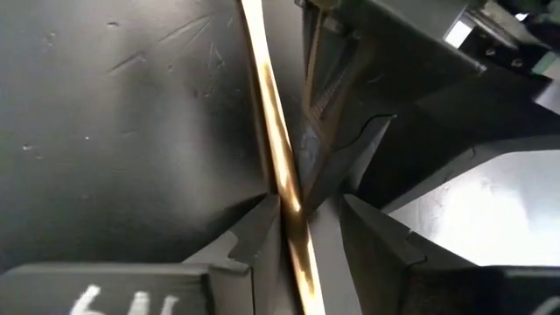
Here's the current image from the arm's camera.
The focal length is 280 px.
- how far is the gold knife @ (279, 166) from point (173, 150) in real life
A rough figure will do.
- roughly 38 mm
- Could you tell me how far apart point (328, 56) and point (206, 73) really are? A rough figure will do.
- roughly 48 mm
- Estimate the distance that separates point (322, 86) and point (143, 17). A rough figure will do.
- roughly 65 mm
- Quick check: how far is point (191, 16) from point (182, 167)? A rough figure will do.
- roughly 56 mm
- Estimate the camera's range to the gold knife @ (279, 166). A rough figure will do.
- roughly 109 mm
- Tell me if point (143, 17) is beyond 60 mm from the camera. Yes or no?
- yes
